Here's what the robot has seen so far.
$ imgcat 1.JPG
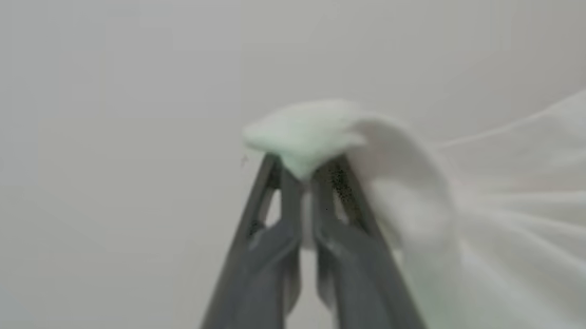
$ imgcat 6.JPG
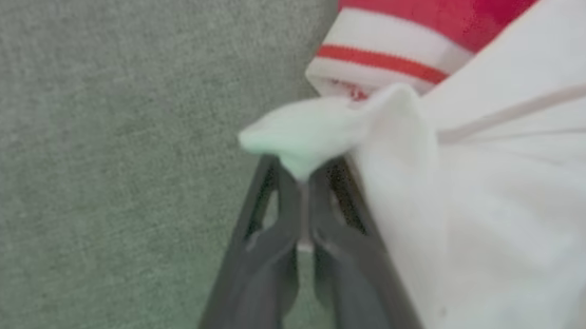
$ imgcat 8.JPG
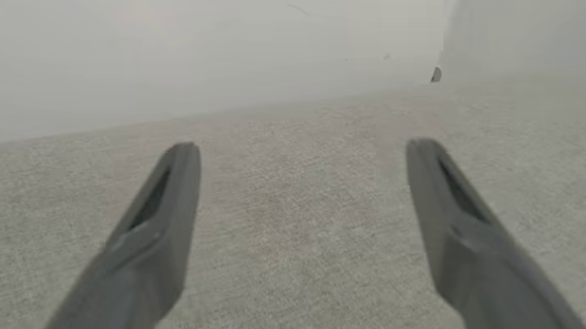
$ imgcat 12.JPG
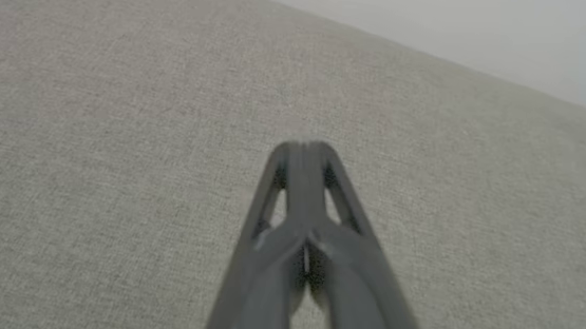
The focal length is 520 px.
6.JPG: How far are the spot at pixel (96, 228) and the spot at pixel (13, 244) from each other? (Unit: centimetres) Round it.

2

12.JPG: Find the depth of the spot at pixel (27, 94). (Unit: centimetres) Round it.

28

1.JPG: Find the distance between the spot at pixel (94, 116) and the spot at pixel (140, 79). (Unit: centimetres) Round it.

4

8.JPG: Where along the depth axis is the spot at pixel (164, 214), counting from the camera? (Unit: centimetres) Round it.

8

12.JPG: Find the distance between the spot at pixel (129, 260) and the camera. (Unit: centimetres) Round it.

23

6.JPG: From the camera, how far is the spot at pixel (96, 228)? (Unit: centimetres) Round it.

14

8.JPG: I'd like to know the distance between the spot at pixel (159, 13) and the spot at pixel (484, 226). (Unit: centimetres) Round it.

43

